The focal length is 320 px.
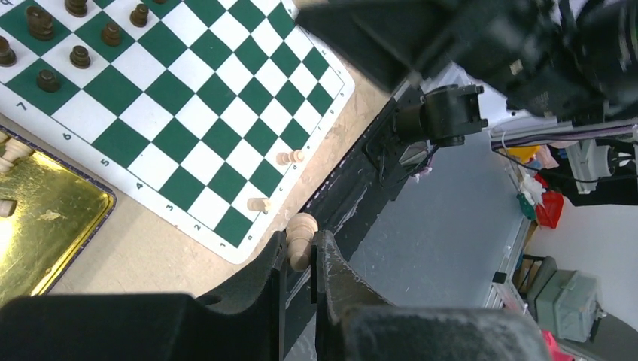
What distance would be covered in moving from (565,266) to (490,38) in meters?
2.813

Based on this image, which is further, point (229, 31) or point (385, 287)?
point (385, 287)

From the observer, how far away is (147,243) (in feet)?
1.080

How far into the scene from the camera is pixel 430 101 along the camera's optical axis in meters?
0.478

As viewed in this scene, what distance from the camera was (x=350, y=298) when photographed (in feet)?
0.254

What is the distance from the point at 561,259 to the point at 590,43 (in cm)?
282.7

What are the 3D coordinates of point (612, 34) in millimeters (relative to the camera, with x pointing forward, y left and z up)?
(177, -160, 82)

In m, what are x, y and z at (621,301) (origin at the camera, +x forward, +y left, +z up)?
(1.990, -1.850, -0.734)

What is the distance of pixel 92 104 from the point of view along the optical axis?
304 millimetres

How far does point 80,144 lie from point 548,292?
2366mm

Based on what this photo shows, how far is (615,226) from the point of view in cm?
234.4

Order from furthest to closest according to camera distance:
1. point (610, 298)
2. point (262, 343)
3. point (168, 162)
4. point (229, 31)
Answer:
point (610, 298) → point (229, 31) → point (168, 162) → point (262, 343)

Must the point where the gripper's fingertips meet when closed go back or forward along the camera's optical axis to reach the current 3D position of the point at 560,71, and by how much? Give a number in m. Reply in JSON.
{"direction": "forward", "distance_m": 0.065}

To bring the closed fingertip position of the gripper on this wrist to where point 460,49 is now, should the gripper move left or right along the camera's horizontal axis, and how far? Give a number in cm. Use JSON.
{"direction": "right", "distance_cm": 8.9}

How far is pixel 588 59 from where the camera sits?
0.190m

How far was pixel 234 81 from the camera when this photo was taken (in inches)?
15.50

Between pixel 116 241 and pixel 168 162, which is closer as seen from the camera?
pixel 116 241

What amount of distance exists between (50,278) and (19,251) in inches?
1.26

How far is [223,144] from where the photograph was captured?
382 millimetres

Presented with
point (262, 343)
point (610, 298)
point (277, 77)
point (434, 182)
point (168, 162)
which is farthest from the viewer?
point (610, 298)

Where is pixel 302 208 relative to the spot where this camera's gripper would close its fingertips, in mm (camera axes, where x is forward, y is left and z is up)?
(302, 21, -10)

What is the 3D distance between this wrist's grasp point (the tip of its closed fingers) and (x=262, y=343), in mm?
81

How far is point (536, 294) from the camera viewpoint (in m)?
1.957

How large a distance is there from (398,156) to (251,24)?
1.021 ft

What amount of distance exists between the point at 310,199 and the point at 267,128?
0.116 meters

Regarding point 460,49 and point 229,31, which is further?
point 229,31

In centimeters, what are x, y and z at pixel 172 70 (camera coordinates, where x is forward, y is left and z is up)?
(34.9, 16.5, 12.3)
